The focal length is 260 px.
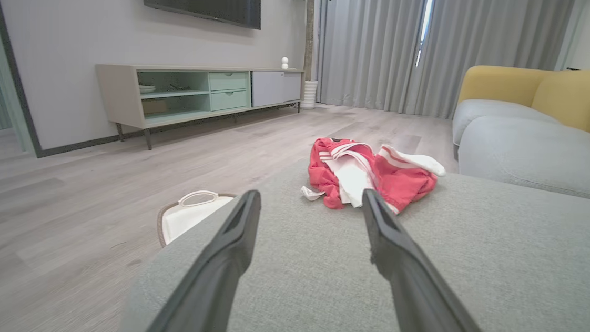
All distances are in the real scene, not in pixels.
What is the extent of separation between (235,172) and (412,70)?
306.4 cm

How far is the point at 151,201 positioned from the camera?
1099 millimetres

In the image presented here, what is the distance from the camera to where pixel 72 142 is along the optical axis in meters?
1.628

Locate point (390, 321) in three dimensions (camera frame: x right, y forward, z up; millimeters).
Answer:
(77, 196, -126)

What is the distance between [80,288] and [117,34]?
1665 mm

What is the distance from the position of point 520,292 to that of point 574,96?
6.724 ft

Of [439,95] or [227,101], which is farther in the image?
[439,95]

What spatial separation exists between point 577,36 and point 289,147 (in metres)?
3.049

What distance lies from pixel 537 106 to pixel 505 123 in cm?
146.1

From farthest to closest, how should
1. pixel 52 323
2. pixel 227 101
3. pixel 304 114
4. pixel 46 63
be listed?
1. pixel 304 114
2. pixel 227 101
3. pixel 46 63
4. pixel 52 323

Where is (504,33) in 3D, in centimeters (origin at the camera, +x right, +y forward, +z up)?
(243.5, 282.3, 155.2)

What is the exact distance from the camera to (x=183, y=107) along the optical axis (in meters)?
2.147

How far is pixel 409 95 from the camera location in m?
3.511

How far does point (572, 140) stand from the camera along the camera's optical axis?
81.2cm

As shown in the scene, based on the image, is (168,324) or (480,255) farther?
(480,255)

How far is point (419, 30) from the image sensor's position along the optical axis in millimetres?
3251

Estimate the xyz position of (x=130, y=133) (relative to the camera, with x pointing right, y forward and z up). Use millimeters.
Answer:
(-1187, 1914, 235)

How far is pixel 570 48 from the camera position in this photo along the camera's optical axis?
236.0 cm

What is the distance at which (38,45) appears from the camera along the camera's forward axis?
1389 mm

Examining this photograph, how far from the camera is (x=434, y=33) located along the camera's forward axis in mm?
3179

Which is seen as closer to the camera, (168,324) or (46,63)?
(168,324)

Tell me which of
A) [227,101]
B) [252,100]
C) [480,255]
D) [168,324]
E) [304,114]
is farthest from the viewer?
[304,114]

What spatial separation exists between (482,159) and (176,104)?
2.096m
